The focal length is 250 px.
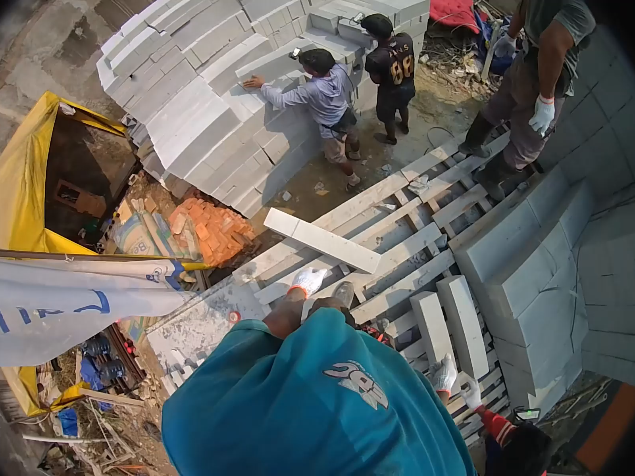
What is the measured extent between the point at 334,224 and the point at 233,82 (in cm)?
147.2

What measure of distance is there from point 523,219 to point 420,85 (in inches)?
105.60

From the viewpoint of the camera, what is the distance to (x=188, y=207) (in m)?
2.072

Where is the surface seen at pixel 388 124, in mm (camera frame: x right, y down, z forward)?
(788, -1233, 2386)

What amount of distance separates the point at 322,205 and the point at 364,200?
1269mm

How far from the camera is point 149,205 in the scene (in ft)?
10.499

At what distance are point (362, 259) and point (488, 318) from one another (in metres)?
0.904

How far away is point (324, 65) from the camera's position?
4.296ft

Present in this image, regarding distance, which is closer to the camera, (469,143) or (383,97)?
(469,143)

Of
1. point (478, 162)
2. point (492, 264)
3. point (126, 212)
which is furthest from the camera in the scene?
point (126, 212)

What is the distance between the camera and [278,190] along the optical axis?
2.817 meters

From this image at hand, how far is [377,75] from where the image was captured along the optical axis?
5.239ft

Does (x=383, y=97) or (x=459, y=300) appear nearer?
(x=459, y=300)

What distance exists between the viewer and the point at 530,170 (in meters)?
1.379

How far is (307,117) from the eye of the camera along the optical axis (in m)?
2.092

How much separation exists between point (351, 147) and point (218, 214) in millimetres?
1584

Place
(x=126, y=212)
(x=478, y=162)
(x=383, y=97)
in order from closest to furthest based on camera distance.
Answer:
(x=478, y=162), (x=383, y=97), (x=126, y=212)

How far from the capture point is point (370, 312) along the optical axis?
1307 millimetres

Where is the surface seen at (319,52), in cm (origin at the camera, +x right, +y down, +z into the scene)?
(3.1, -117.6, 121.9)

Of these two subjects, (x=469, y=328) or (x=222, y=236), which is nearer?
(x=469, y=328)

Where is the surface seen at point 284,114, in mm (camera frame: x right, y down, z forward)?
(-260, -1027, 1837)

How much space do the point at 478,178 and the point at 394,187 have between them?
0.673m

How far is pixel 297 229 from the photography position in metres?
1.210
